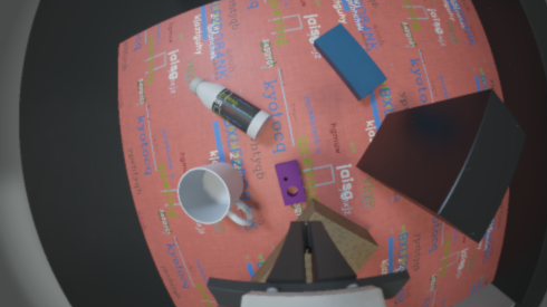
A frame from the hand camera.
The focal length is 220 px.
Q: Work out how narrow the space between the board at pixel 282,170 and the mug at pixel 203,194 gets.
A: 5 cm
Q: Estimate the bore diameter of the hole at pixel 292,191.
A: 2 cm
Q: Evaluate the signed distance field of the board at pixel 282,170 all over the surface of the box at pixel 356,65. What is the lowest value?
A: 14 cm
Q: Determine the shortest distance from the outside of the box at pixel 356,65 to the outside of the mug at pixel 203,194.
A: 23 cm
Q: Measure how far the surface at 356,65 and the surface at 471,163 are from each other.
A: 25 cm
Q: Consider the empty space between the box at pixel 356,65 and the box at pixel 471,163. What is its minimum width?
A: 5 cm
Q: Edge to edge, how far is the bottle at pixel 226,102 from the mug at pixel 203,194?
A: 6 cm
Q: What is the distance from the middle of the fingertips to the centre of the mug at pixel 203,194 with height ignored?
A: 14 cm
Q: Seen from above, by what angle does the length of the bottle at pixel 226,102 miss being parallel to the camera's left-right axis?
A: 32°
